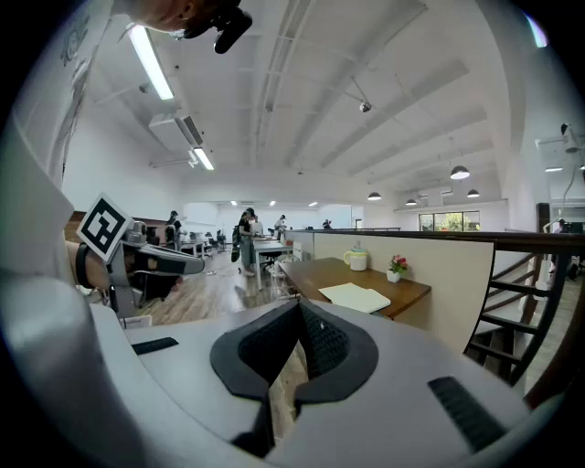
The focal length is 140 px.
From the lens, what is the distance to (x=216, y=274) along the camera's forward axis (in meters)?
3.079

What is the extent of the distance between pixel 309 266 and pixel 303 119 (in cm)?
327.4

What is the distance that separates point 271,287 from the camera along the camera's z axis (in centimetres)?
243.6

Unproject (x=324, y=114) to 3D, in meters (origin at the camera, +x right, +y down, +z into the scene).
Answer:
(0.505, -2.494, 2.390)

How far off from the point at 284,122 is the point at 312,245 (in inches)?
114.22

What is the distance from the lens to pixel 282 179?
465.5 cm

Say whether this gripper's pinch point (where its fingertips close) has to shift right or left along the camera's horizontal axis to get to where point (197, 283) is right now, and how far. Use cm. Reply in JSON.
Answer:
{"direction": "left", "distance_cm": 217.3}

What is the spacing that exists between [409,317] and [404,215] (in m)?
6.110

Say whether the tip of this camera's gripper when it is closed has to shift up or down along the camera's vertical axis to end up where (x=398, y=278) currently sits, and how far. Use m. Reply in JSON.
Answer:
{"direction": "down", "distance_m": 0.207}

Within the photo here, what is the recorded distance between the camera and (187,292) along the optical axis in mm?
2009

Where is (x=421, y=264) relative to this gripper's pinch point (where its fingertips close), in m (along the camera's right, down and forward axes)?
(0.664, 0.124, 0.486)

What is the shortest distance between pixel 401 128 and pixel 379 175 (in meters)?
2.744

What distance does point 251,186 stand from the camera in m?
4.372

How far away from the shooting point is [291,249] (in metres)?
2.318

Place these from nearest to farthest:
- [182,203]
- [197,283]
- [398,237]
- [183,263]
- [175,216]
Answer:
[183,263]
[398,237]
[197,283]
[175,216]
[182,203]

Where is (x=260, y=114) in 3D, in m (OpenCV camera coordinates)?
(-0.786, -2.350, 2.217)

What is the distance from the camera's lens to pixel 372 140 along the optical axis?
10.484ft

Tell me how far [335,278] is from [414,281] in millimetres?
469

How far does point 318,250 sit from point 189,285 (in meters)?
2.736

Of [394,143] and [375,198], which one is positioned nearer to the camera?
[394,143]

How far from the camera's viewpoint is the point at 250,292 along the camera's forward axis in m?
2.226

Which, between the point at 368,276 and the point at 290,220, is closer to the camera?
the point at 368,276

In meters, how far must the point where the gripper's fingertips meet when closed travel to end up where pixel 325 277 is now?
0.803

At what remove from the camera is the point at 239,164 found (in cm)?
427.9

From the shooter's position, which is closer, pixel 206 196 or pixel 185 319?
pixel 185 319

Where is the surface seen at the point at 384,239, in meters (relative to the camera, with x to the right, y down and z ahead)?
(0.567, 0.054, 0.848)

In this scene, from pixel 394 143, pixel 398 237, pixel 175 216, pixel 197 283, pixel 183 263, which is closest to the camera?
pixel 183 263
